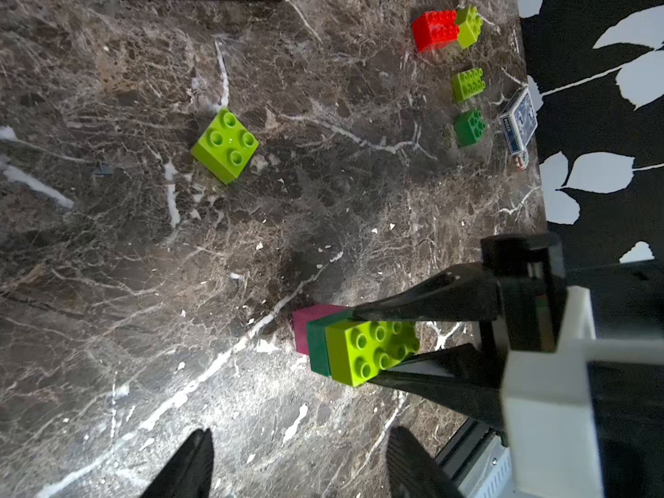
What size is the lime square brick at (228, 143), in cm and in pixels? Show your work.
Real span ≈ 3.6 cm
Edges: (209, 169), (242, 124)
Span in pixels = √((242 - 209)² + (169 - 124)²) = 56 px
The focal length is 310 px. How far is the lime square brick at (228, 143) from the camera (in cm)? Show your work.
Depth = focal length × real span / span in pixels = 310 × 3.6 / 56 = 19.9 cm
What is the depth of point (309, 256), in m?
0.261
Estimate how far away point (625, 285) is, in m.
0.144
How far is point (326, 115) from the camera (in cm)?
27.8
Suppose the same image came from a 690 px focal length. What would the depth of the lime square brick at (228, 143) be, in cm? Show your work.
Depth = focal length × real span / span in pixels = 690 × 3.6 / 56 = 44.4 cm
